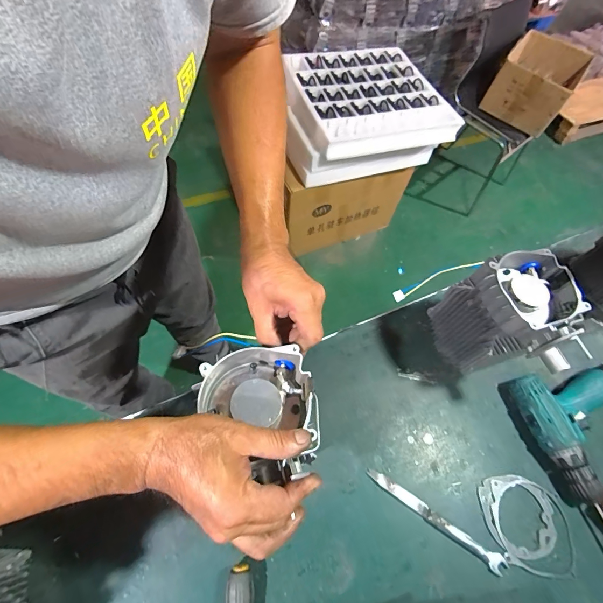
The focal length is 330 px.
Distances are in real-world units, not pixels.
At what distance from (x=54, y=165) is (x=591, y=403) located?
2.436 feet

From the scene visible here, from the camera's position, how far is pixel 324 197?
1290mm

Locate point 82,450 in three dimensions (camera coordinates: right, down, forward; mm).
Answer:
(-158, 108, 240)

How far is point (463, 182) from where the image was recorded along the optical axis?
192.4cm

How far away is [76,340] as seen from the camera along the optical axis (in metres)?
0.488

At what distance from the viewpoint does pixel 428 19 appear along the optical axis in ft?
4.713

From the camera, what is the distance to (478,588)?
43.4 centimetres

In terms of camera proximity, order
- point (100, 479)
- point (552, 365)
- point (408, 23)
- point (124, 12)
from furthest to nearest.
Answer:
point (408, 23)
point (552, 365)
point (100, 479)
point (124, 12)

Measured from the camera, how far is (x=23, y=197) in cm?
18.1

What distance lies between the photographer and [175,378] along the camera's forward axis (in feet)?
4.092

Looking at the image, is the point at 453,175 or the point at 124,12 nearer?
the point at 124,12

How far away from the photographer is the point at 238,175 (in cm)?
37.2

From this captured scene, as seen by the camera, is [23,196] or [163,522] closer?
[23,196]

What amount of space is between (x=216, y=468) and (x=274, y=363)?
145 mm

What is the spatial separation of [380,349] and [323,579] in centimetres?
34.0

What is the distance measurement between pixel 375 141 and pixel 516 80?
2.572ft

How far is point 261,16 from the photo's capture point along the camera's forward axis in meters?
0.291

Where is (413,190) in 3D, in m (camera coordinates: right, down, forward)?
(0.631, -0.625, 1.880)

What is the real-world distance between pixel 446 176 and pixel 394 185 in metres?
0.759

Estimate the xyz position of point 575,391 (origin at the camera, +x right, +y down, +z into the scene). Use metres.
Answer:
(0.450, 0.147, 0.546)

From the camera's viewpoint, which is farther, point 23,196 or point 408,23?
point 408,23

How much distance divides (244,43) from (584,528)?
771mm

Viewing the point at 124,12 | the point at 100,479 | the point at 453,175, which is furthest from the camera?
the point at 453,175
